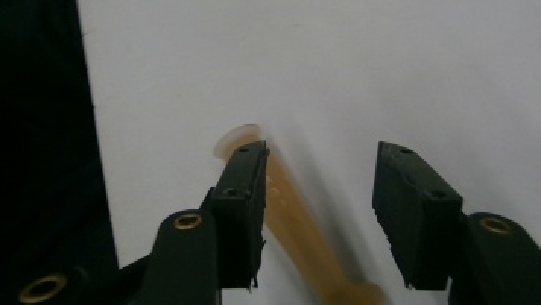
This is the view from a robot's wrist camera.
Does the point at (85, 31) sit beyond the 13 centimetres mark from the camera? (Y/N)

Y

Estimate how far from the lens the point at (455, 243) is.

It's about 6.8 centimetres away.

What is the Euclidean distance between the point at (40, 50) and the point at (126, 43)?

They're about 12.8 centimetres apart.

Camera-to-point at (123, 255) range?

Around 12.0 centimetres.

is the point at (40, 50) closer than 50 centimetres to the camera
(Y/N)

Y

From this vantage point, how far off is the point at (126, 43)?

The camera is 17.6 centimetres from the point at (126, 43).

